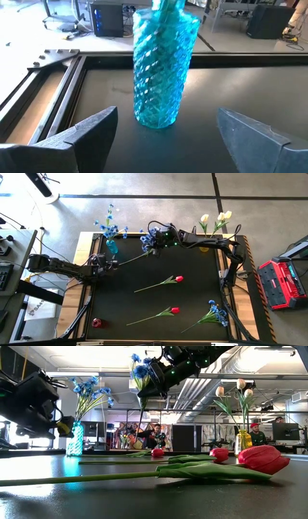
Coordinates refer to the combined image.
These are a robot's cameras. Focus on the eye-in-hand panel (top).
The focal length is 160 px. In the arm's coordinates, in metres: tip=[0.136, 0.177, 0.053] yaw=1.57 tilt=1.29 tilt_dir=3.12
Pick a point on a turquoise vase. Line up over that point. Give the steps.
Turquoise vase: at (162, 72)
Where the gripper would land: (160, 162)
Error right in the image ~ -0.004 m
Error up in the image ~ 0.036 m
Image right, in the arm's axes = (cos(yaw), sin(yaw)) = (cos(1.57), sin(1.57)) = (0.001, 1.000)
Image up, in the arm's axes = (-sin(yaw), cos(yaw)) = (-1.000, 0.001)
Move = error right * image right + error up * image up = -0.004 * (0.001, 1.000) + 0.036 * (-1.000, 0.001) = (-0.036, -0.004) m
New position = tip + move = (0.136, 0.177) + (-0.036, -0.004) = (0.100, 0.173) m
Length of the move = sqrt((-0.036)**2 + (-0.004)**2) = 0.036 m
Lined up to begin with (within 0.02 m)? 0.036 >= 0.02, so no
